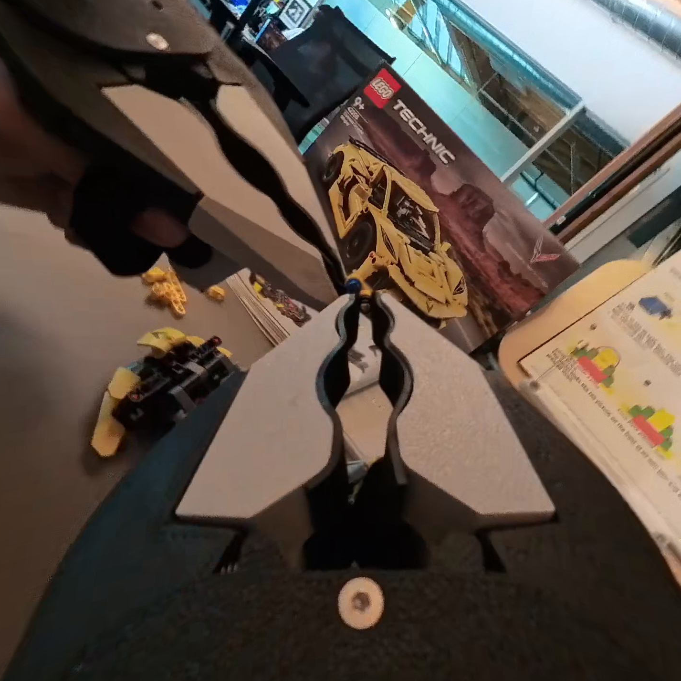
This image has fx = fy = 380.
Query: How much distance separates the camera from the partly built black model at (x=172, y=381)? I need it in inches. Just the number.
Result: 8.8
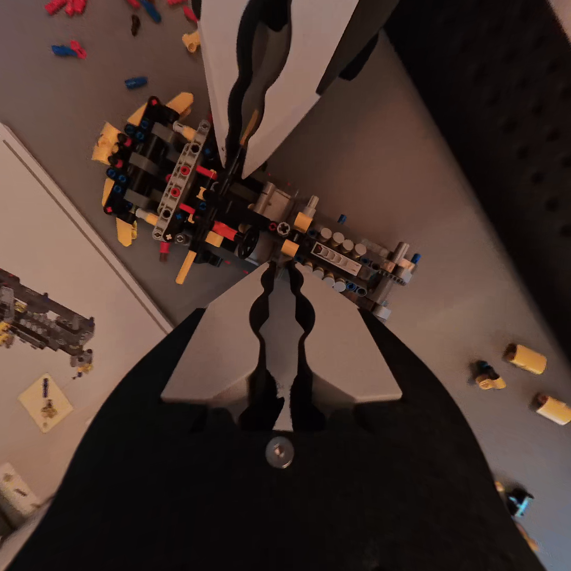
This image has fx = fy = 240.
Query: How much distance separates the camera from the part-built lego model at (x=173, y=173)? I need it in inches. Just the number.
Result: 6.4
